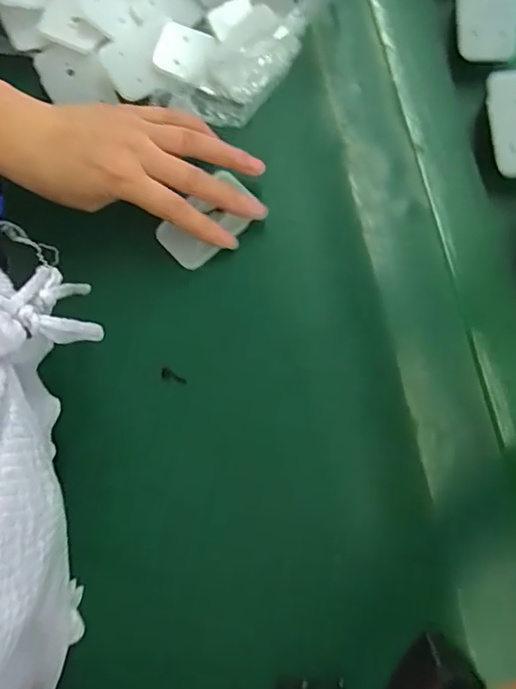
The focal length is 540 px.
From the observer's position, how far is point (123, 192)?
32.4 centimetres

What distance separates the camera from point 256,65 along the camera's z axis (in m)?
0.365

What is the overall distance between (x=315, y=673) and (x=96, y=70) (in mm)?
412

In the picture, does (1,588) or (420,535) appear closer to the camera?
(1,588)

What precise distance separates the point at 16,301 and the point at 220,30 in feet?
0.856

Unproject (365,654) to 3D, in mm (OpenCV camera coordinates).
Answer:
(65, 175, 338)

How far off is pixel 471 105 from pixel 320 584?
1.115ft

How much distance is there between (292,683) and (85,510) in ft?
0.519

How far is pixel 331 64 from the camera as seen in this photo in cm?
37.5

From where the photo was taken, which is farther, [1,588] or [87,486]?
[87,486]

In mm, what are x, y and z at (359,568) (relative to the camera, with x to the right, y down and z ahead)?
(66, 134, 354)

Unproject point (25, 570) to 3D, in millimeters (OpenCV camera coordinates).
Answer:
(-90, 86, 234)

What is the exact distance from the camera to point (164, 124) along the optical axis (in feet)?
1.089

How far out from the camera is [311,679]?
339 millimetres

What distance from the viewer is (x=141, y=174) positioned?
321 millimetres

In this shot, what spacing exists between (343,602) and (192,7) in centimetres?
42.3

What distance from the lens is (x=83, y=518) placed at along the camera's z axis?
36.1 cm

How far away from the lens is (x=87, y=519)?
1.185 feet

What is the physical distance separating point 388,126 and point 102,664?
388 millimetres

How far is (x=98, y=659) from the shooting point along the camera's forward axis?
350mm
